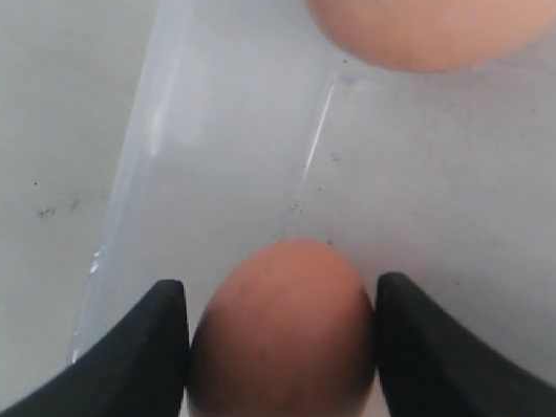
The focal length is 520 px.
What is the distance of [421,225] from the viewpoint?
0.13 m

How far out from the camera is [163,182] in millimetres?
198

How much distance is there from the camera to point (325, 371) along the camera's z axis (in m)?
0.10

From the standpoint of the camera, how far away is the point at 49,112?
0.25m

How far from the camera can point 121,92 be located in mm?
218

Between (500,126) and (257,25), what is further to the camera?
(257,25)

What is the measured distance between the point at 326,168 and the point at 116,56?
122 millimetres

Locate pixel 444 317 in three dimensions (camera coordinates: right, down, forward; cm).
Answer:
(3.0, 2.0, 9.6)

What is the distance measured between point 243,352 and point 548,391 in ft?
0.17

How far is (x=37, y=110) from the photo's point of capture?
260mm

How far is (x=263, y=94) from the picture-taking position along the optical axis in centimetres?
16.7

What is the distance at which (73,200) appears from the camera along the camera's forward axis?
235 millimetres

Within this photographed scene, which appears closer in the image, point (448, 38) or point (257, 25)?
point (448, 38)

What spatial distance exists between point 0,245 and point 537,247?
25.8 centimetres

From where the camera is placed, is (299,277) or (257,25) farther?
(257,25)

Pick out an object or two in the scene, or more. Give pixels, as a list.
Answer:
- shallow transparent plastic box (150, 130)

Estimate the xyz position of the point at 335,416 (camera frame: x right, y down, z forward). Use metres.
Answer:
(0.011, 0.039, 0.101)
